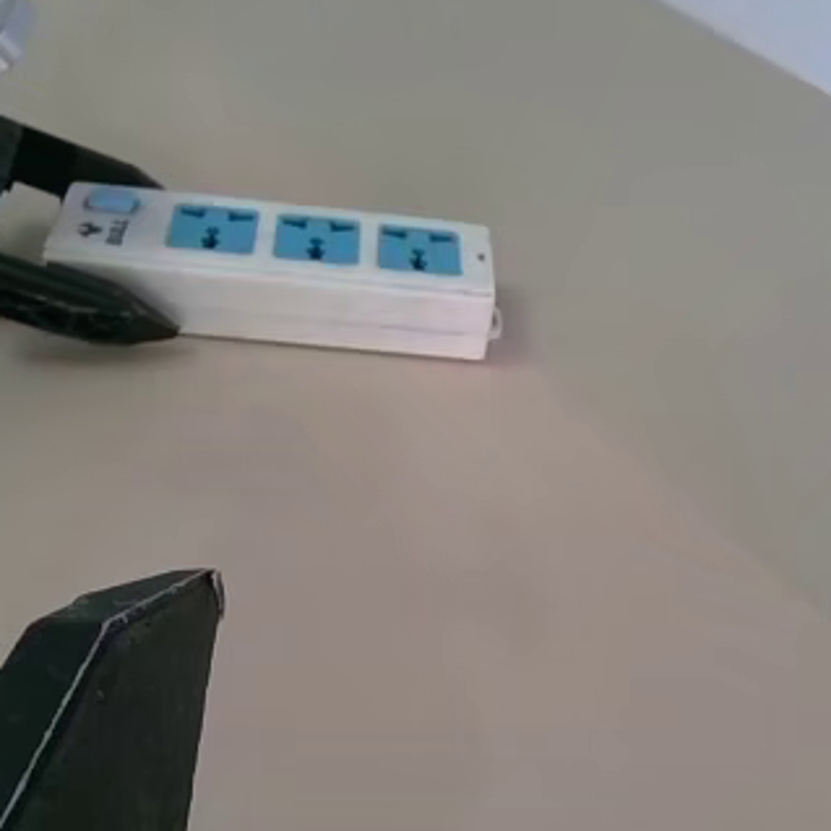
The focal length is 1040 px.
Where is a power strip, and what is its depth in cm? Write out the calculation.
Location: (246, 269)
Edge pixels: (45, 249), (493, 294)
Size in the image = √((493 - 45)² + (294 - 249)²) = 450 px
True size ≈ 16.9 cm
Depth = focal length · true size / size in the image = 1040 · 16.9 / 450 = 39.1 cm
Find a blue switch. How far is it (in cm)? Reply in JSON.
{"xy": [108, 199], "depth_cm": 40.8}
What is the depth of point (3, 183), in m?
0.360
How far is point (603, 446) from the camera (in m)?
0.416
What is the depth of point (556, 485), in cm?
39.7
